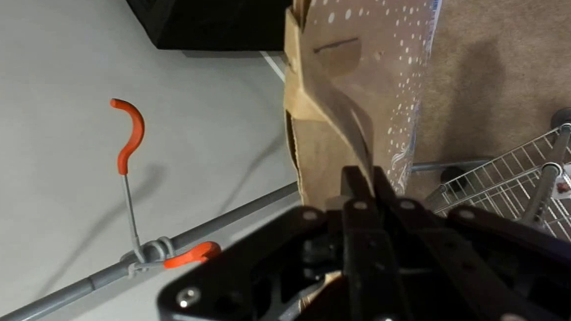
depth from camera for the surface at column 345, row 183
A. 6.0in
B. 41.0in
C. 11.4in
D. 21.6in
-> A
depth from camera for the surface at column 140, row 7
A. 332.8in
B. 46.1in
C. 89.1in
D. 172.2in
-> B
depth from camera for the surface at column 233, row 182
A. 45.4in
B. 65.3in
-> A
depth from camera for the surface at column 524, row 121
A. 22.4in
B. 10.9in
C. 46.0in
D. 94.5in
-> C
depth from camera for the surface at column 148, row 220
A. 18.4in
B. 36.9in
-> B
depth from camera for the surface at column 549, row 44
A. 42.4in
B. 77.3in
-> A
What is the distance between the camera and the surface at column 474, row 8?
A. 78.0in
B. 46.8in
-> B
